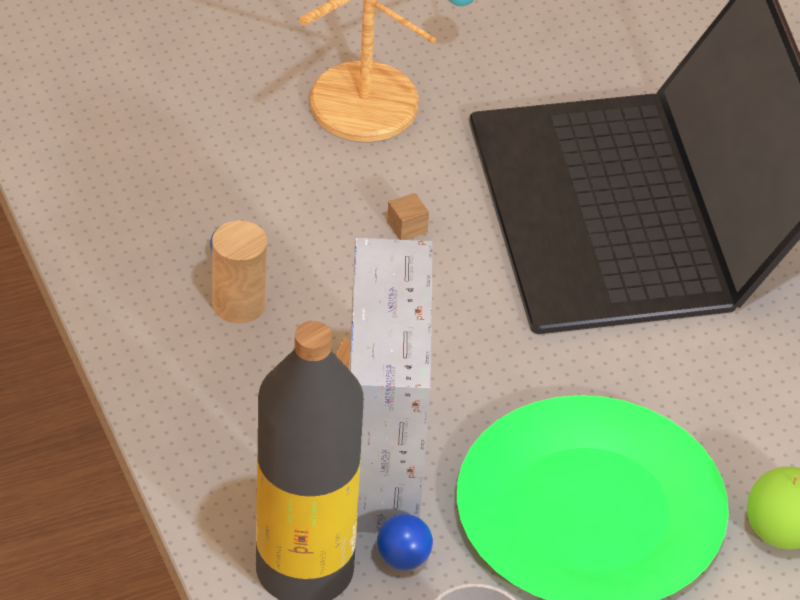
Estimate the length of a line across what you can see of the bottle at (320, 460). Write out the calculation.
True size ≈ 8.6 cm
Edges: (257, 459), (359, 461)
Size in pixels = √((359 − 257)² + (461 − 459)²) = 102 px
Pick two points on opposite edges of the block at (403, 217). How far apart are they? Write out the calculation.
True size ≈ 4.2 cm
Edges: (388, 223), (427, 210)
Size in pixels = √((427 − 388)² + (223 − 210)²) = 41 px
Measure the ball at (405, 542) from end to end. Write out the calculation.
True size ≈ 4.8 cm
Edges: (405, 514), (405, 569)
Size in pixels = 569 − 514 = 55 px
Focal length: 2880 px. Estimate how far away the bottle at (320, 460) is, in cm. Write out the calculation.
Distance = focal length × true size / size in pixels = 2880 × 8.6 / 102 = 242.8 cm
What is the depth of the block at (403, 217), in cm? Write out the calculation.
Distance = focal length × true size / size in pixels = 2880 × 4.2 / 41 = 295.0 cm
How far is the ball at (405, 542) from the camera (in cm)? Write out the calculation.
Distance = focal length × true size / size in pixels = 2880 × 4.8 / 55 = 251.3 cm
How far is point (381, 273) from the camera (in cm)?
254.1
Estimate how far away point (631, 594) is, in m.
2.55
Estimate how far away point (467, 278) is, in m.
2.82
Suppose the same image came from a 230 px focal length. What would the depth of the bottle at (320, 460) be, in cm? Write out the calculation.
Distance = focal length × true size / size in pixels = 230 × 8.6 / 102 = 19.4 cm
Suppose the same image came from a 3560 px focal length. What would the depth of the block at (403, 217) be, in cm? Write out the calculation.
Distance = focal length × true size / size in pixels = 3560 × 4.2 / 41 = 364.7 cm
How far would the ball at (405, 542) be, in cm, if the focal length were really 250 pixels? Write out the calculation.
Distance = focal length × true size / size in pixels = 250 × 4.8 / 55 = 21.8 cm
